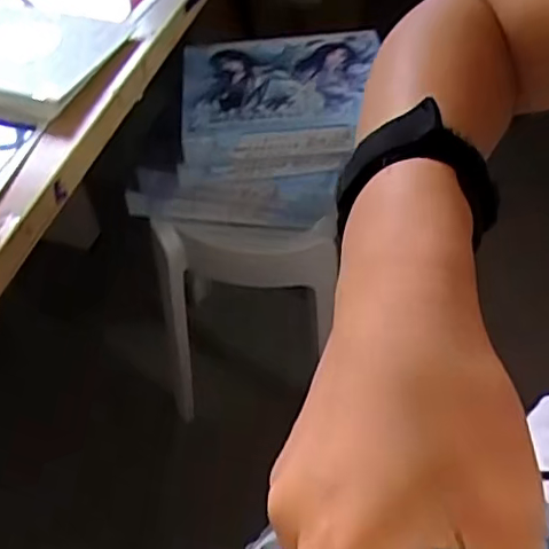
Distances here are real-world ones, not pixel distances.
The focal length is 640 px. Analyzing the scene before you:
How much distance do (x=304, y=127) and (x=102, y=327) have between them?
0.661 meters

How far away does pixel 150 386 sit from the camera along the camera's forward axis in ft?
3.633

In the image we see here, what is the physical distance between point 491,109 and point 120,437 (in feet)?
2.960

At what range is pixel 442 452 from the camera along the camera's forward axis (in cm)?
17.4

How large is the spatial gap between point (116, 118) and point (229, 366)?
0.723 meters

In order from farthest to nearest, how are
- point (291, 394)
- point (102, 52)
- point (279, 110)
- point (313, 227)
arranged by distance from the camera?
point (291, 394) > point (313, 227) > point (279, 110) > point (102, 52)

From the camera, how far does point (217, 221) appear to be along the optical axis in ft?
2.642

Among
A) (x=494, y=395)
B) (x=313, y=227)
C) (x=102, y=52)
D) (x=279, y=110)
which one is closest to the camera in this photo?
(x=494, y=395)

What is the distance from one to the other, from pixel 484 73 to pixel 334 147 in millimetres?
385

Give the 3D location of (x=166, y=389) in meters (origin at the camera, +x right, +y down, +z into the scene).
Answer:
(-0.187, 0.199, 1.105)

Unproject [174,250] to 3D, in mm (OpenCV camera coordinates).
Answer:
(-130, -31, 828)

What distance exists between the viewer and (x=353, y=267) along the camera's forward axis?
0.217 meters

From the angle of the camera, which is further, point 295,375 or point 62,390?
point 295,375

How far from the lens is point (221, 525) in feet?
3.560

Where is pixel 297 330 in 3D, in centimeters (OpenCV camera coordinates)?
(4.4, 10.9, 125.3)

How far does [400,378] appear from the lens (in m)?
0.184

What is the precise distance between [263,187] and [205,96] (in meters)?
0.122

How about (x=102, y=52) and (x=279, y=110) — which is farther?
(x=279, y=110)

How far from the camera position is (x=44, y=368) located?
41.13 inches

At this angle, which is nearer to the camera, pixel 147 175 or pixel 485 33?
pixel 485 33

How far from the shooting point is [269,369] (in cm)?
117.2

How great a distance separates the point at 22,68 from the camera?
51.1 cm

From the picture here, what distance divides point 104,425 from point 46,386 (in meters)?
0.118
